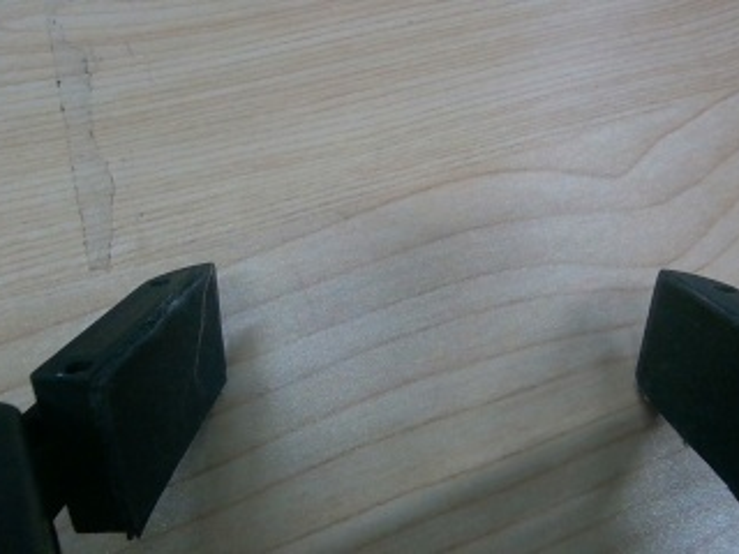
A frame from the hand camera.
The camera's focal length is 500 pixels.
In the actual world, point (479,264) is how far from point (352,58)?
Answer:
The real-world distance between point (479,264) and point (352,58) is approximately 7.2 cm.
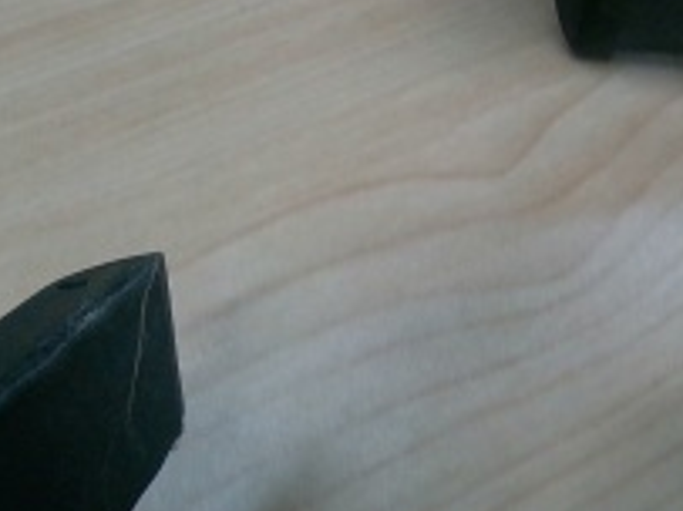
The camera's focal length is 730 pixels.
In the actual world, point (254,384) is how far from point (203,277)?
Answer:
The real-world distance between point (254,384) and point (203,277) is approximately 2.4 cm.
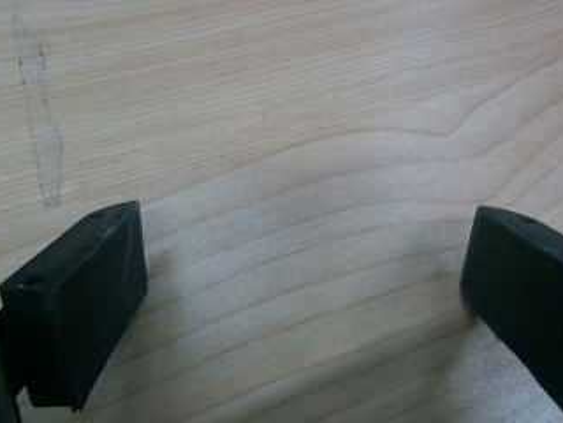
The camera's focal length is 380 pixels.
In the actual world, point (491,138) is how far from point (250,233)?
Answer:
The real-world distance between point (491,138) and point (250,233) is approximately 8.5 cm.
